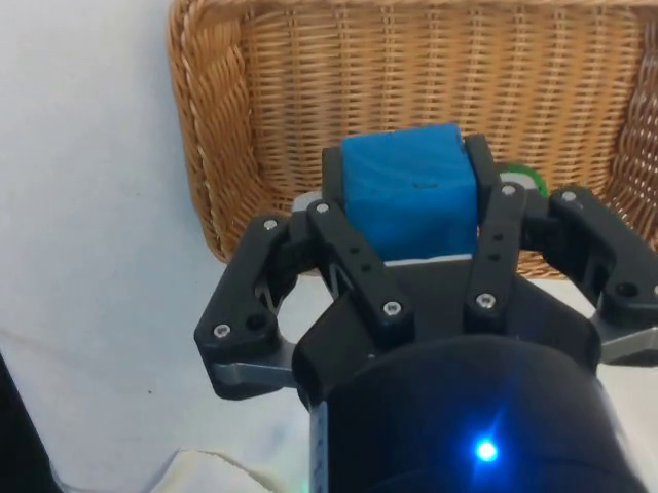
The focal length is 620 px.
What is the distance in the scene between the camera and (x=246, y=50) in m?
0.370

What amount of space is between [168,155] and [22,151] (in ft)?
0.321

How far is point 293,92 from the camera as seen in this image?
15.06 inches

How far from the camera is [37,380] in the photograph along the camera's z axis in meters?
0.568

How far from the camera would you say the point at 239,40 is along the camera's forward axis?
0.362 m

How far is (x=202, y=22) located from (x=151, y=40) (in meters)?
0.080

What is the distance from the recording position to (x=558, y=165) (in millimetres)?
418

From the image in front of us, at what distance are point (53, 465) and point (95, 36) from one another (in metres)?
0.463

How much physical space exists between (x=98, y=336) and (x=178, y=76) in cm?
29.0

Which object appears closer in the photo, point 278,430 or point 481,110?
point 481,110

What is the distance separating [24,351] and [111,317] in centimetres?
9.2

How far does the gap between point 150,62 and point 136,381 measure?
30.3cm

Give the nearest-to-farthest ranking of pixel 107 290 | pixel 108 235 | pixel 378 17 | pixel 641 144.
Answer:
pixel 378 17 < pixel 641 144 < pixel 108 235 < pixel 107 290

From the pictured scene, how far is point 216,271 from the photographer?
0.492 meters

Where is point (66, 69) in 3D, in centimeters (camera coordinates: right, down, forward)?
(-16.5, -11.7, 39.2)

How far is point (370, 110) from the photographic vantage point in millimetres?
390

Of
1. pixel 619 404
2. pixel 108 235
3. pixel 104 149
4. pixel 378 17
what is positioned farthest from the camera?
pixel 619 404

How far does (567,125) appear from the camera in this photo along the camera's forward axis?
0.400 m

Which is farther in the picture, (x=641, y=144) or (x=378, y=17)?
(x=641, y=144)

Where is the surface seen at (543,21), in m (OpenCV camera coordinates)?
(0.121, -0.136, 0.362)

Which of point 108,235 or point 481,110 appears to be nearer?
point 481,110

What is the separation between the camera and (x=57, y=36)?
379 millimetres

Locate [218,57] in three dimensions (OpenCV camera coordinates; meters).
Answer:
(-0.063, -0.111, 0.347)
